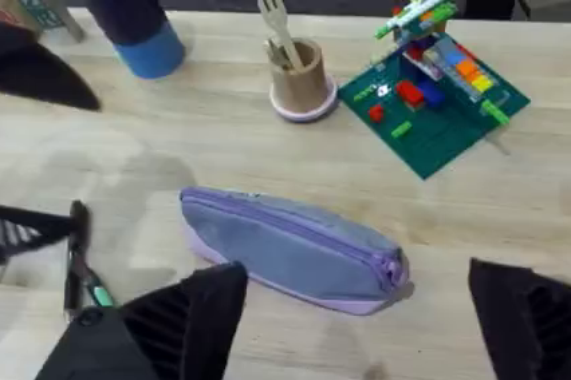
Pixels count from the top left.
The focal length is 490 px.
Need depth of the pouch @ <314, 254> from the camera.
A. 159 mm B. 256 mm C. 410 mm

C.

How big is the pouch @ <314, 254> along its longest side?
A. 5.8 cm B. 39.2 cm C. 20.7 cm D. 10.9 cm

C.

